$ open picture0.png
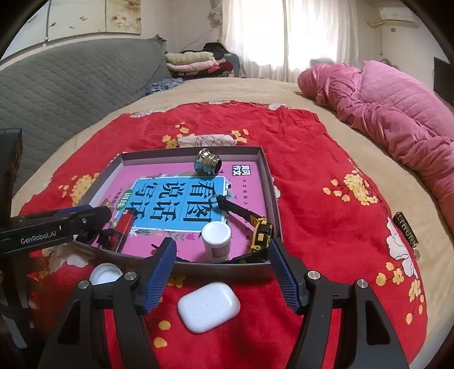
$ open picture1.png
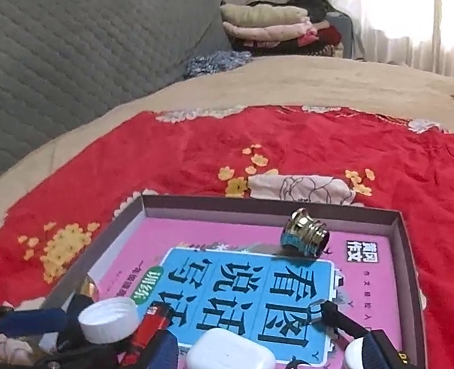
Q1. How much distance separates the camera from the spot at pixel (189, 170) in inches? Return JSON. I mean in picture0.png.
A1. {"answer_in": 12.3}

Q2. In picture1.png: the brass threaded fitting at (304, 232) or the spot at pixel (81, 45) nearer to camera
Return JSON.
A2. {"answer": "brass threaded fitting at (304, 232)"}

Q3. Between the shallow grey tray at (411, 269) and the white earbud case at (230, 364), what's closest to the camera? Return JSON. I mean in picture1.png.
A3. {"answer": "white earbud case"}

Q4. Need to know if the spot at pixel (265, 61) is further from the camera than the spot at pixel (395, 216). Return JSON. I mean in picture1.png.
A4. {"answer": true}

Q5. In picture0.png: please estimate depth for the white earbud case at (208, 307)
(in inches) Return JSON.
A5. {"answer_in": 5.5}

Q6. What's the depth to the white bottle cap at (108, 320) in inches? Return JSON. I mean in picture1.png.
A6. {"answer_in": 8.3}

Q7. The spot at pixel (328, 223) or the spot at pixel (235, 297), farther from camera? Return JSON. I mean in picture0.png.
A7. {"answer": "spot at pixel (328, 223)"}

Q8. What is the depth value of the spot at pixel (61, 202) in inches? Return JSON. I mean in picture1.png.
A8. {"answer_in": 17.7}

